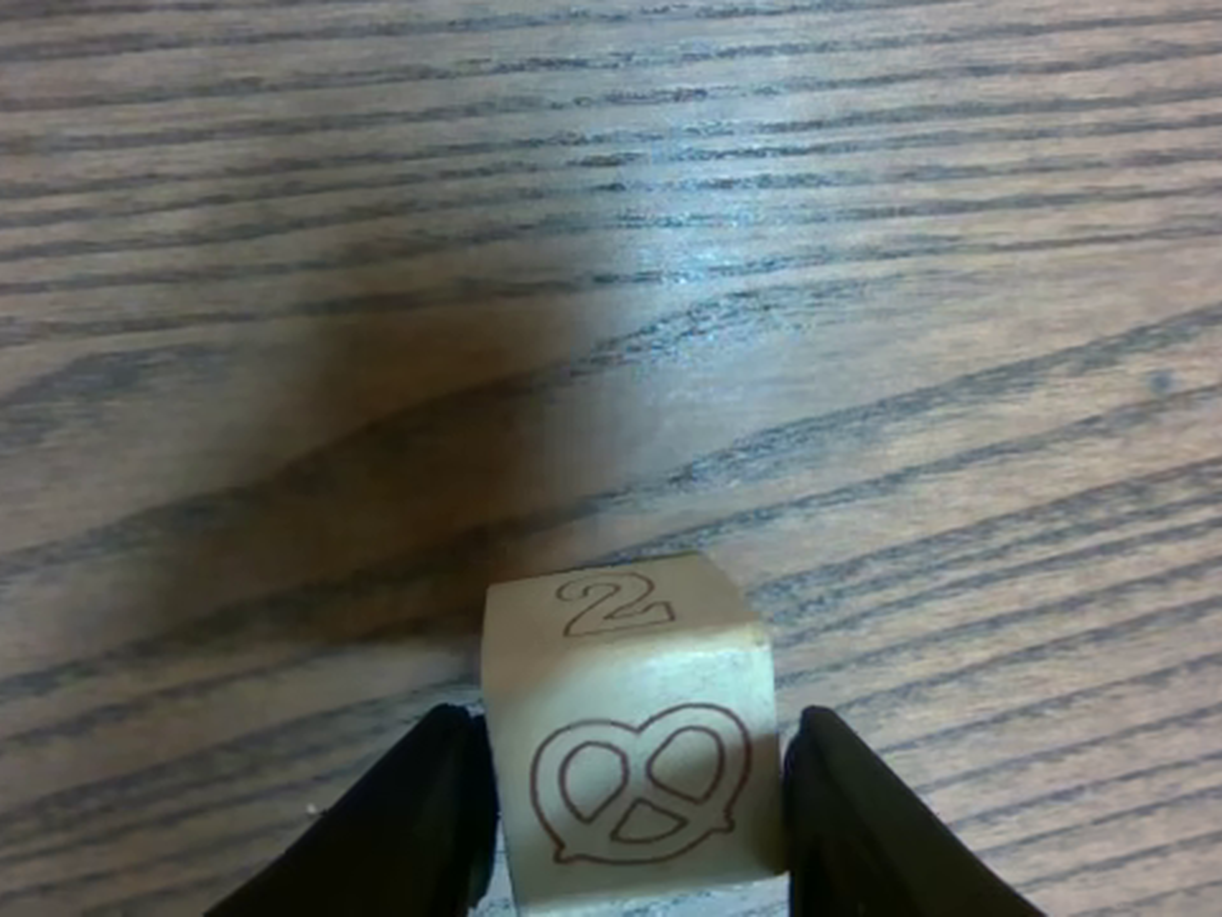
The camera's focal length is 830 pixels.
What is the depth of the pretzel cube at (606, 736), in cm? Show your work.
True span ≈ 3.0 cm
Edge pixels: (494, 753), (774, 711)
Apparent span = sqrt((774 - 494)^2 + (753 - 711)^2) = 283 px
Depth = focal length * true span / apparent span = 830 * 3.0 / 283 = 8.8 cm
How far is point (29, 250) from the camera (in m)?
0.100
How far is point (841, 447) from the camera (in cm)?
11.5
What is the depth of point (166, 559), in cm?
10.8
